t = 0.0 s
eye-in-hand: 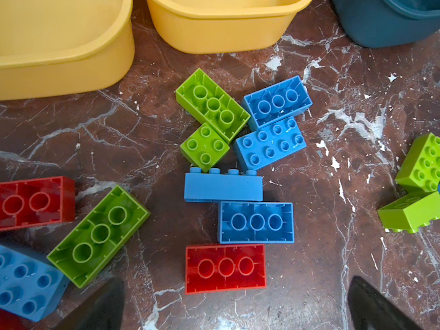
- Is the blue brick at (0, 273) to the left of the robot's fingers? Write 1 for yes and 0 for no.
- 1
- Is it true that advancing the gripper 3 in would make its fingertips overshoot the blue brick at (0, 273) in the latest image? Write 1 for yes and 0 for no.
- 1
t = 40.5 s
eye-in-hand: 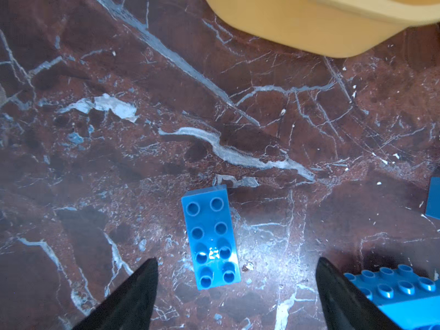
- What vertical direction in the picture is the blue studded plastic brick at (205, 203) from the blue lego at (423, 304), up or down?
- Up.
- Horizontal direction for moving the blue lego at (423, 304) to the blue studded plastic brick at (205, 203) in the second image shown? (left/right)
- Left.
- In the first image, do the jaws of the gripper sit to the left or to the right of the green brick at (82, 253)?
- Right.
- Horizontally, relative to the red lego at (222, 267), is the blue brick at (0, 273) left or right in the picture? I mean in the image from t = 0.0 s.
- Left.
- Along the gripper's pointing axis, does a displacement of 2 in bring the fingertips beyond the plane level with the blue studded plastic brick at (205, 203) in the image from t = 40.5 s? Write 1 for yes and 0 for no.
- 1
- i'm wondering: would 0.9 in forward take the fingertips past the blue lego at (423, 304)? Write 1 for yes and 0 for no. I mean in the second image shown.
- 1
